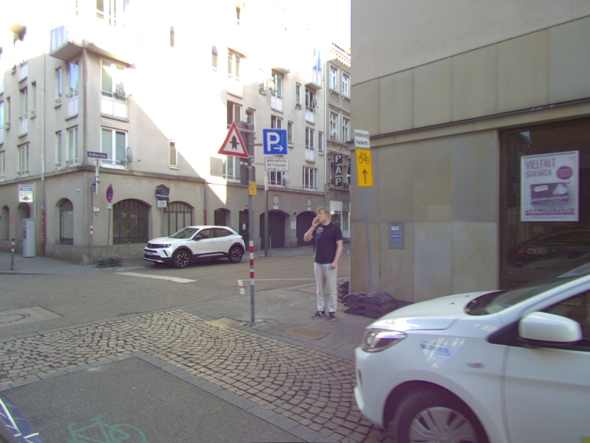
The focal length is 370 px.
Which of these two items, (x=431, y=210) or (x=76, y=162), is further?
(x=76, y=162)

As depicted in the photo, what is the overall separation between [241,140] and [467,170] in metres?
3.36

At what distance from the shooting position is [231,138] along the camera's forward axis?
17.8 feet

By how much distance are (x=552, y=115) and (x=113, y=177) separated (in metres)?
14.5

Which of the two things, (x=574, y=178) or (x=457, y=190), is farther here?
(x=457, y=190)

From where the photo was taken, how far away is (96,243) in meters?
14.2

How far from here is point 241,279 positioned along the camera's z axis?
10.8m

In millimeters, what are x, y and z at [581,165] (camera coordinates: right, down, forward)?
(3578, -677, 4606)

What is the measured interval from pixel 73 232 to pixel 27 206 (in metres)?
5.74

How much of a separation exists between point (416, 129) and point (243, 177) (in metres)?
14.9

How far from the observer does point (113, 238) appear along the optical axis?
14.8 meters

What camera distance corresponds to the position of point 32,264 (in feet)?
46.9

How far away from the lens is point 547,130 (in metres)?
4.93

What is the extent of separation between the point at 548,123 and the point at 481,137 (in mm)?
787

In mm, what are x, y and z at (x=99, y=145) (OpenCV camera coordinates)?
(-7611, -2867, 14291)

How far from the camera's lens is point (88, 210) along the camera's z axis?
13968 millimetres

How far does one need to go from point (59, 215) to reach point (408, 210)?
15322mm

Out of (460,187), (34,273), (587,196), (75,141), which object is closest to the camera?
(587,196)

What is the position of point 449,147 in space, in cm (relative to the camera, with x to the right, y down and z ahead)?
(233, -108, 556)

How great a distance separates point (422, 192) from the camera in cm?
583

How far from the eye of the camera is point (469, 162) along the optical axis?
5.35 meters

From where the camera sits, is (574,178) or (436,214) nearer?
(574,178)

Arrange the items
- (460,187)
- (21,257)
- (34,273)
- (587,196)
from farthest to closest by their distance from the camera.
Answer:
(21,257) > (34,273) > (460,187) > (587,196)
